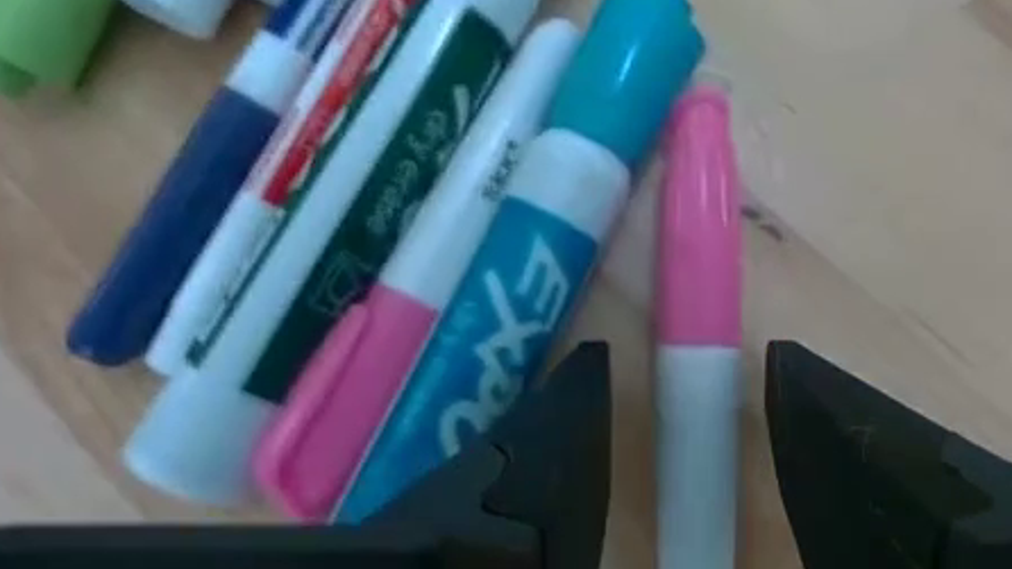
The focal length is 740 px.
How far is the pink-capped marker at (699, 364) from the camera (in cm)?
10.6
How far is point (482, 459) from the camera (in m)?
0.069
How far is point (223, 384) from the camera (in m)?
0.102
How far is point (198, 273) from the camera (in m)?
0.113
